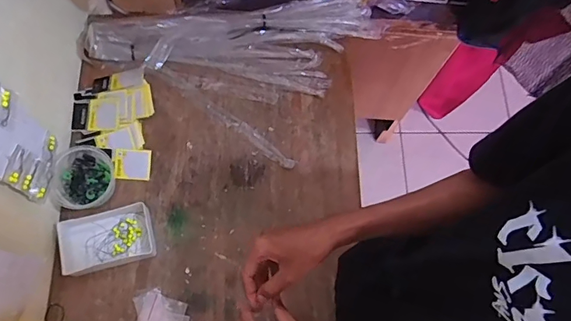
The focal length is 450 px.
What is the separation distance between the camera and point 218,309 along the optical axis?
670mm

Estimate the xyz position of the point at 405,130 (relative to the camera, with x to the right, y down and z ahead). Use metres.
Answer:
(0.410, -0.103, 1.576)

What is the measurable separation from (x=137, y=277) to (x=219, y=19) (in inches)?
18.06

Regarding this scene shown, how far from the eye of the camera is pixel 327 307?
696 mm

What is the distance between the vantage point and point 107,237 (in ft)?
2.299

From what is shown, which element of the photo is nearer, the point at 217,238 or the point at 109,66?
the point at 217,238

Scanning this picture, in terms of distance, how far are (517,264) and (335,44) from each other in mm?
572

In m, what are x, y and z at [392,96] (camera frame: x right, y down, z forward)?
(0.292, -0.174, 1.254)

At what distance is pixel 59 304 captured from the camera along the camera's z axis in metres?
0.656

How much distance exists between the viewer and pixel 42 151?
60.6 centimetres

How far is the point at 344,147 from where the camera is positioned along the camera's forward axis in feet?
2.578

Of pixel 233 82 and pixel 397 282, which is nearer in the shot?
pixel 397 282

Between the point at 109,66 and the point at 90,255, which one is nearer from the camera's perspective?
the point at 90,255

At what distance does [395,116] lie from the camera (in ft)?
4.488

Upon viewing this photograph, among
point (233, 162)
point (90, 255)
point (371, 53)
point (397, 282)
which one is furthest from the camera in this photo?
point (371, 53)

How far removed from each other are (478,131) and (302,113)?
3.337 ft

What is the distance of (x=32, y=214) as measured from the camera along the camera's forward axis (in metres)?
0.624

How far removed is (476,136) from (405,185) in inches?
12.74

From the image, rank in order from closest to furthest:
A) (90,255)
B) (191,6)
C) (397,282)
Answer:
(397,282)
(90,255)
(191,6)

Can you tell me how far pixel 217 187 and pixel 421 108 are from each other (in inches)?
41.13

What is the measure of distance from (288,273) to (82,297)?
1.210ft

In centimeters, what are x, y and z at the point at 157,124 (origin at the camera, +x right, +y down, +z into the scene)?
(-22.3, -6.2, 76.4)

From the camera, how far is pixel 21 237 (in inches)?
23.20
